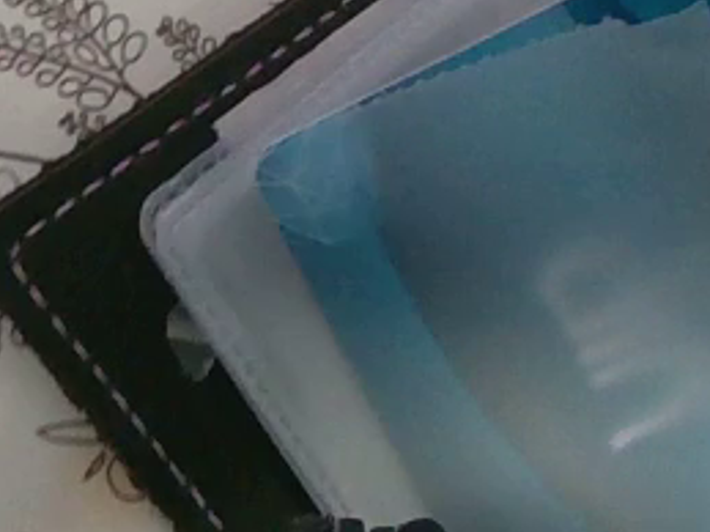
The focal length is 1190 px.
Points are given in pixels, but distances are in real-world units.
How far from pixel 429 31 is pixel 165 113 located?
2.8 centimetres

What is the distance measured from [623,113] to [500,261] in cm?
1.6

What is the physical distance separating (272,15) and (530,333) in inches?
1.57

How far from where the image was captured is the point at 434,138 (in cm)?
9.7

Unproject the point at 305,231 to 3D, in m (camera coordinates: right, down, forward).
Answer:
(-0.004, -0.003, 0.098)

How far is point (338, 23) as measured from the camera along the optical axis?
11.7 cm

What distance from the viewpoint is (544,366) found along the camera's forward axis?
10.3 cm

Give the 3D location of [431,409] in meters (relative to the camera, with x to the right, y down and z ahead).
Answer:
(0.007, 0.012, 0.103)

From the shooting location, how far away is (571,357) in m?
0.103

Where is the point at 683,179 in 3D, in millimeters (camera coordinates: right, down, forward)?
(28, -7, 101)

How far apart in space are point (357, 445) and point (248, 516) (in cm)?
1.8

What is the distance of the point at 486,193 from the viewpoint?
98mm

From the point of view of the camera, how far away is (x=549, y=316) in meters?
0.102

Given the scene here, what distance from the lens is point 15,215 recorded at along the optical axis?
105mm

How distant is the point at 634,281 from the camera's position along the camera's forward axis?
0.102 metres

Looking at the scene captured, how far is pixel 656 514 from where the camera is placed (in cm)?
10.8
